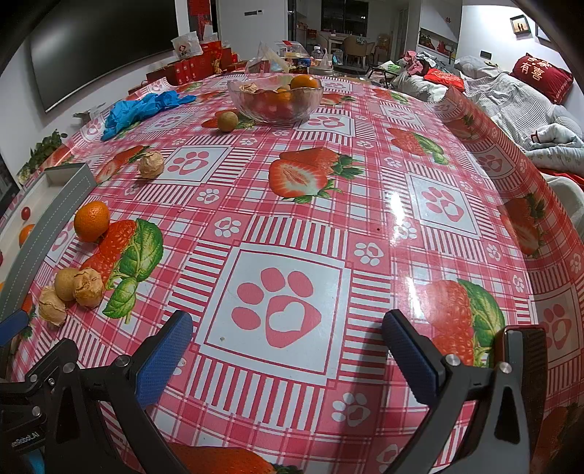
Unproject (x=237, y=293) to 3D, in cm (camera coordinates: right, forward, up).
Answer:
(-2.7, 12.3, -2.5)

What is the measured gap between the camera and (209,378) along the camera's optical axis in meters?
0.09

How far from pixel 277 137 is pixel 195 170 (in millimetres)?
98

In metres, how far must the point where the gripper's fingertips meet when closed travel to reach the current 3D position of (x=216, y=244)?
0.06

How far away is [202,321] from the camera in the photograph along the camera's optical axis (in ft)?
0.37

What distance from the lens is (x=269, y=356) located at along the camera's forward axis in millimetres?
102

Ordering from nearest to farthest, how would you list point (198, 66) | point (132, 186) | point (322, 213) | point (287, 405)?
point (287, 405), point (322, 213), point (132, 186), point (198, 66)

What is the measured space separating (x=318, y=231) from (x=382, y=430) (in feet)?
0.41

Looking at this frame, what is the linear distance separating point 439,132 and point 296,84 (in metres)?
0.24

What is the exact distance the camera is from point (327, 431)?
79mm

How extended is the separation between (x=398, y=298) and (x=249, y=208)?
119mm

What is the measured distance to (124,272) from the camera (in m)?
0.13

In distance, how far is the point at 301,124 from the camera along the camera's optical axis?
0.822 ft

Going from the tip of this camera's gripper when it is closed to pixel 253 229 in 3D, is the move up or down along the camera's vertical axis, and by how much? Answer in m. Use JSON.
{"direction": "up", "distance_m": 0.050}

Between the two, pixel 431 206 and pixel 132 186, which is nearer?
pixel 431 206

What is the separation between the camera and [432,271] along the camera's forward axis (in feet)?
0.42

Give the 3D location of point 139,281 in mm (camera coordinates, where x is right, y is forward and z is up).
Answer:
(-98, 126, -21)

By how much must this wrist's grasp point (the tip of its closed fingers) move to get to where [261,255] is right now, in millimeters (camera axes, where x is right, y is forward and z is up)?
(-16, 8, 33)

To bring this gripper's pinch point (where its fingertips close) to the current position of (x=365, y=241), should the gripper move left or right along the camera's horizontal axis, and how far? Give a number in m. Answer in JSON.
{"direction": "right", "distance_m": 0.052}

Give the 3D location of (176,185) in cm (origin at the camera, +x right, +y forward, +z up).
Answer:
(-10.0, 18.3, 5.9)

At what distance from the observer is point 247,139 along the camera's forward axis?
0.743ft

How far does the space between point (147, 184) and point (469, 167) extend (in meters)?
0.39

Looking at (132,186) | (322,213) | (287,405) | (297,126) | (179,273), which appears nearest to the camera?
(287,405)

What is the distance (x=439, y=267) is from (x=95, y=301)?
9.44 inches

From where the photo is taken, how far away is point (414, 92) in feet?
4.55

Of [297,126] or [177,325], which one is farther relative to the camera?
[297,126]

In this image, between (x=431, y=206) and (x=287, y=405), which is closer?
(x=287, y=405)
